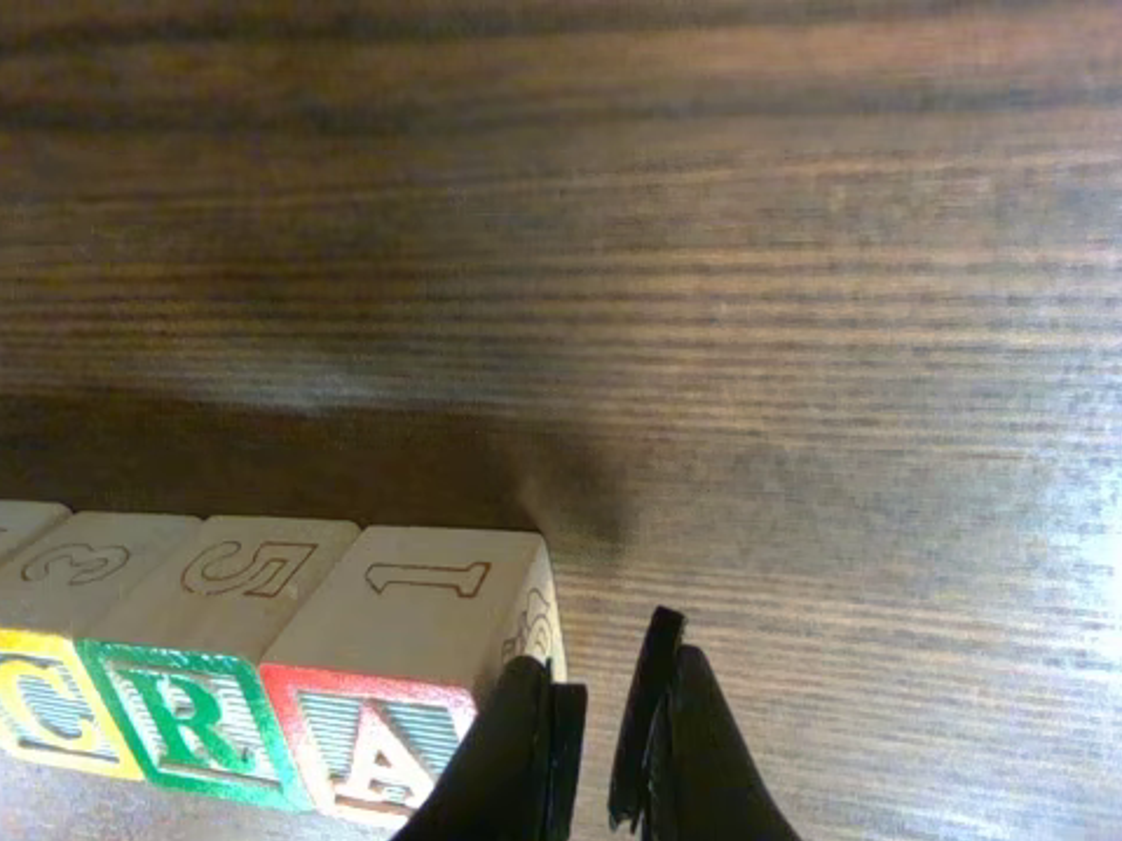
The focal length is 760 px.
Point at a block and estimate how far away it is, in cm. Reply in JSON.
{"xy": [5, 628], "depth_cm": 10.7}
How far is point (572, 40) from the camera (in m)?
0.081
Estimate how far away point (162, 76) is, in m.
0.096
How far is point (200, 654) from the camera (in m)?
0.098
